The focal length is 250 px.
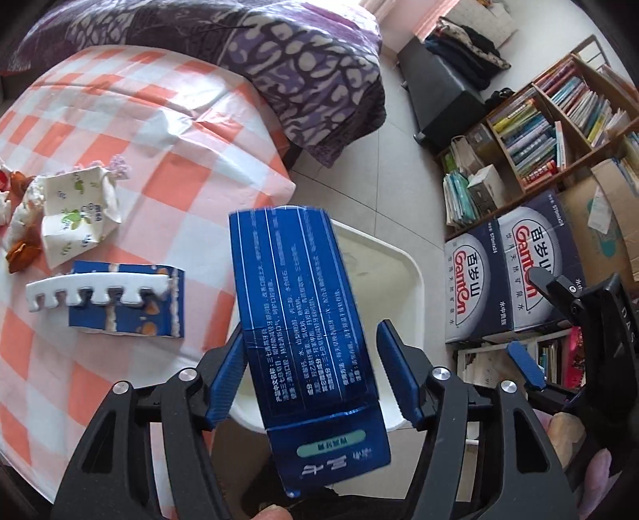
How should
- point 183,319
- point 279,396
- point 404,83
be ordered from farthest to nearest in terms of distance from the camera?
point 404,83 > point 183,319 > point 279,396

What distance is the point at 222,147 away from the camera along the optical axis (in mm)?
244

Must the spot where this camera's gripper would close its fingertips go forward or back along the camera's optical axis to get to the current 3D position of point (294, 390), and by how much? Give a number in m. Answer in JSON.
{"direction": "back", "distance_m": 0.034}

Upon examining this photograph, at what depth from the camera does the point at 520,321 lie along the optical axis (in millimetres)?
459

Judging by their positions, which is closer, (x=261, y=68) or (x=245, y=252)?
(x=245, y=252)

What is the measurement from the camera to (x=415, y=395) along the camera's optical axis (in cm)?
7.0

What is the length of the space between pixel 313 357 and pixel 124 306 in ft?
0.483

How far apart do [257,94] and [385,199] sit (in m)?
0.515

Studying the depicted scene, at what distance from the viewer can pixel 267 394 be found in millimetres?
94

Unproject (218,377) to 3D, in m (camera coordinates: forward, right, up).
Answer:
(0.076, -0.034, -0.040)

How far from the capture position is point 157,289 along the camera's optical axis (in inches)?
5.87

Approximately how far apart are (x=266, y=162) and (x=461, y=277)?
2.253ft

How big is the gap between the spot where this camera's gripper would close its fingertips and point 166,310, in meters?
0.115

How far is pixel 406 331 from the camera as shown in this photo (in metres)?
0.298

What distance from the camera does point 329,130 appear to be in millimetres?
418

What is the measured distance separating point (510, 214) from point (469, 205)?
17.6 centimetres

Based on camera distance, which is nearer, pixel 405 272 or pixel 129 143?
pixel 129 143

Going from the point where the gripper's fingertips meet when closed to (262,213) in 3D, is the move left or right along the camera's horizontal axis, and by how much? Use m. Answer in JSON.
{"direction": "left", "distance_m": 0.028}

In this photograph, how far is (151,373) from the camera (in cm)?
15.1

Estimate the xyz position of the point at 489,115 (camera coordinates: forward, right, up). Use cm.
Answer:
(70.2, 74.3, 63.6)

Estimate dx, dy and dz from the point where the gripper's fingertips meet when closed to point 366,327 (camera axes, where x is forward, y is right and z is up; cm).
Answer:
(24.6, 8.3, -6.5)

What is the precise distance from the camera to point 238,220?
0.124 meters

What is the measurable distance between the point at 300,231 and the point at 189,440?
106 millimetres

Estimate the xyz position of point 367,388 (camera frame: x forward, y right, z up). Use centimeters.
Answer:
(10.0, 2.4, -5.6)

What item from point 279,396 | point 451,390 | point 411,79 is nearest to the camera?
point 451,390

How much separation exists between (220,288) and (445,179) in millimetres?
951
